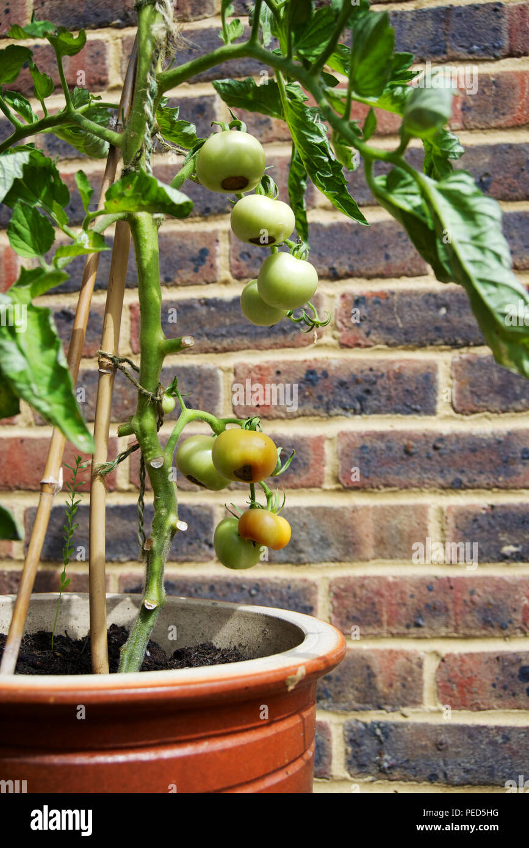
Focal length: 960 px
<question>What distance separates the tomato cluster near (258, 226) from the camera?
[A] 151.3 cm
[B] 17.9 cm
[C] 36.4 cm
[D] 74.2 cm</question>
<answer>[D]</answer>
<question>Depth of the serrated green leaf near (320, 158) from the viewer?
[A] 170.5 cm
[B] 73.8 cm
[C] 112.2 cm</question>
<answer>[B]</answer>
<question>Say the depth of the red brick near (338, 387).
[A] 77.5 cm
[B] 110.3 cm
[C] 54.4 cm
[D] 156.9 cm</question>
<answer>[B]</answer>
